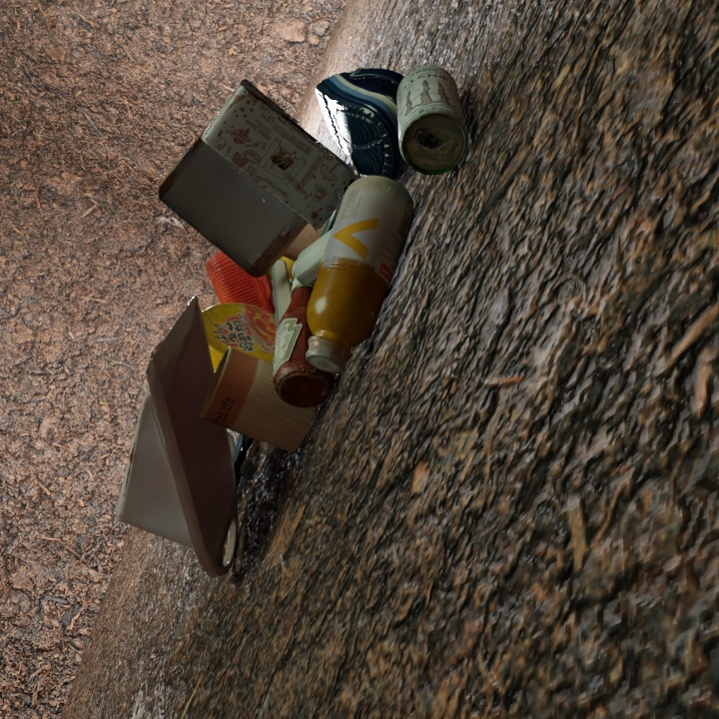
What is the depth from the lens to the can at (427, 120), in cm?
82.4
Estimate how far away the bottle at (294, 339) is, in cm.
97.2
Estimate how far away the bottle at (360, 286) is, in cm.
84.4
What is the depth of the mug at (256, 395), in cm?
98.4
